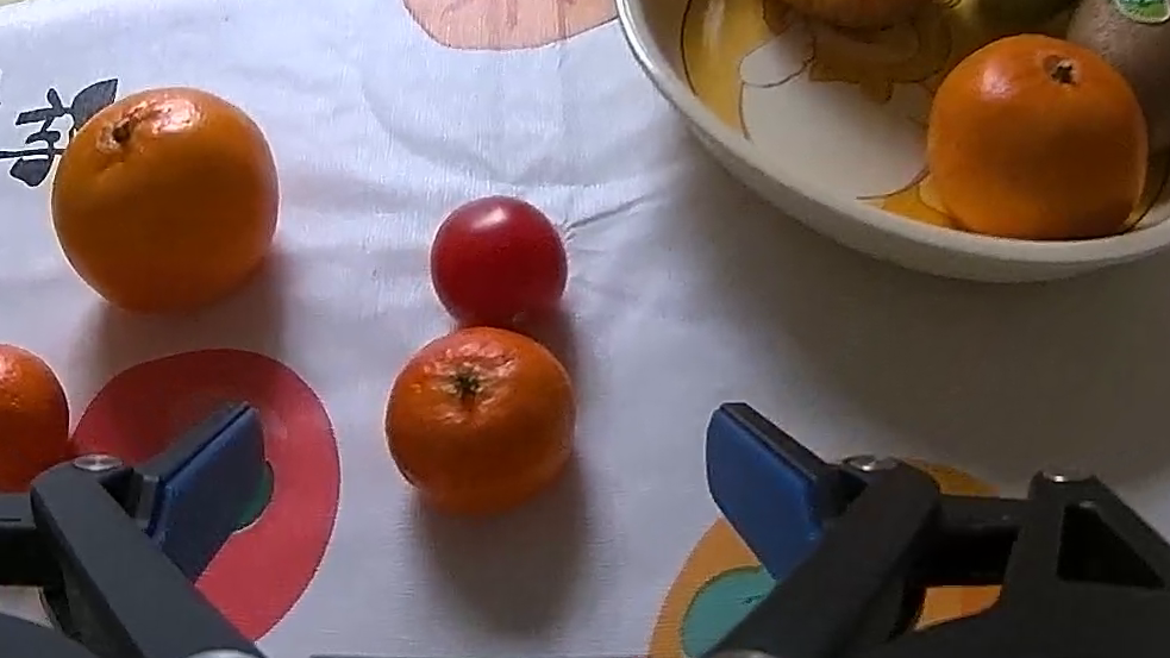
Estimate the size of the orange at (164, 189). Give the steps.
Actual size ~ 5.6 cm
Edge pixels: (164, 89), (164, 312)
Apparent size = 312 - 89 = 223 px
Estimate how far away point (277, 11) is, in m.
0.32
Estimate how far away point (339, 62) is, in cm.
29.2
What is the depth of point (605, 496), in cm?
18.1
